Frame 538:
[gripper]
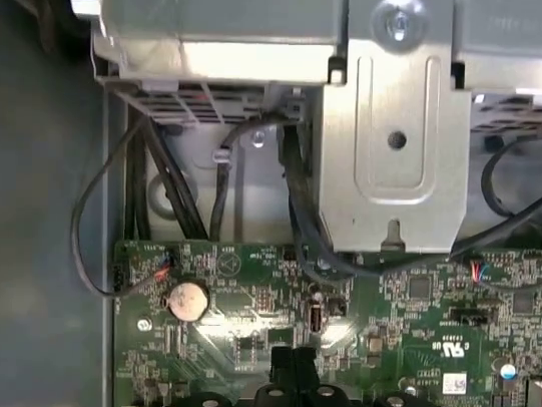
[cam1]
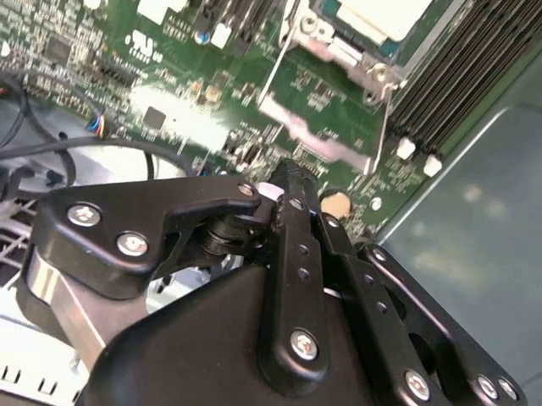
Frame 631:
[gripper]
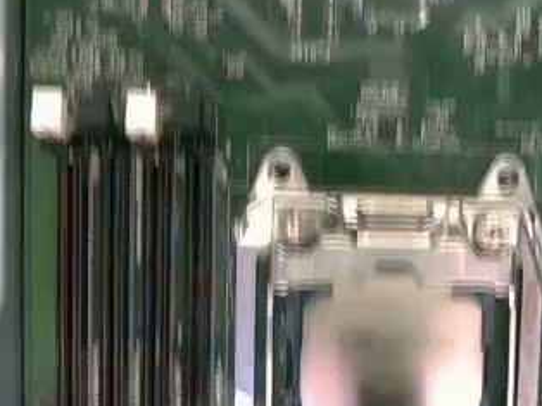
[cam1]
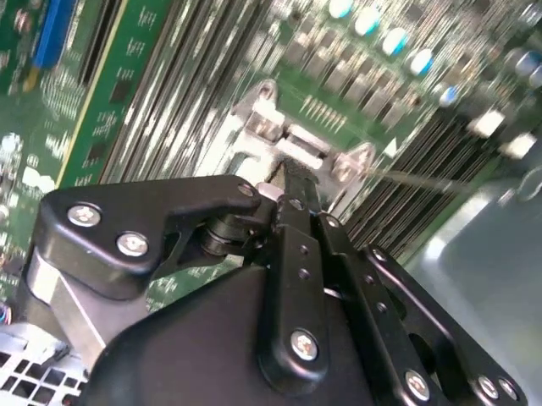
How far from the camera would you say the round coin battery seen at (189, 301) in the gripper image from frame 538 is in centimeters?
From where the picture was taken, the round coin battery seen at (189, 301) in the gripper image from frame 538 is about 20.2 cm away.
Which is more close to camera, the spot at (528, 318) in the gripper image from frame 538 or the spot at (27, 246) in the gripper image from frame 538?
Of the spot at (528, 318) in the gripper image from frame 538 and the spot at (27, 246) in the gripper image from frame 538, nearest the camera position is the spot at (27, 246) in the gripper image from frame 538.
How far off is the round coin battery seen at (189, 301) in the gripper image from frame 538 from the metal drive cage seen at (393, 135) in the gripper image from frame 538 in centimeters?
Straight-line distance, the metal drive cage seen at (393, 135) in the gripper image from frame 538 to the round coin battery seen at (189, 301) in the gripper image from frame 538: 13.1 cm.
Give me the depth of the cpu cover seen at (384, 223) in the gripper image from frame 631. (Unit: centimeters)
From where the picture was taken, the cpu cover seen at (384, 223) in the gripper image from frame 631 is about 16.1 cm away.
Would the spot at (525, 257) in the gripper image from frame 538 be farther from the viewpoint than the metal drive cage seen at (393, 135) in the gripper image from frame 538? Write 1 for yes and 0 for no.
1
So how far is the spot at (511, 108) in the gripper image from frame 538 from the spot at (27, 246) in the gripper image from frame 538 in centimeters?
The spot at (511, 108) in the gripper image from frame 538 and the spot at (27, 246) in the gripper image from frame 538 are 18.5 cm apart.
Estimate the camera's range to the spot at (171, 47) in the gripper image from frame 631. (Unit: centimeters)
The spot at (171, 47) in the gripper image from frame 631 appears at a camera distance of 16.8 cm.
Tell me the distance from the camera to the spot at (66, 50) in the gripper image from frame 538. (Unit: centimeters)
The spot at (66, 50) in the gripper image from frame 538 is at a depth of 14.3 cm.
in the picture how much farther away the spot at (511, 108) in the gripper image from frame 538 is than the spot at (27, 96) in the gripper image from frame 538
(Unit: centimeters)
The spot at (511, 108) in the gripper image from frame 538 is farther from the camera than the spot at (27, 96) in the gripper image from frame 538 by 2.4 cm.
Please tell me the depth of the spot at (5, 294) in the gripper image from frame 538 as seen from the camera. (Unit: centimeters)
The spot at (5, 294) in the gripper image from frame 538 is at a depth of 12.1 cm.
